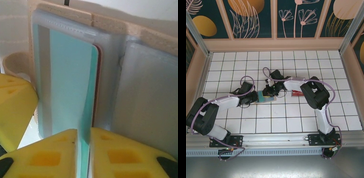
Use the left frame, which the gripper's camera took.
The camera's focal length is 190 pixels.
In gripper-forward terms, how far away is the teal card @ (70,86) from the tips?
=> 1.6 centimeters
What horizontal-and-vertical displacement aligns the gripper with the teal card @ (70,86)?
A: left 0.7 centimeters; up 2.0 centimeters B: left 0.7 centimeters; down 2.0 centimeters
=> A
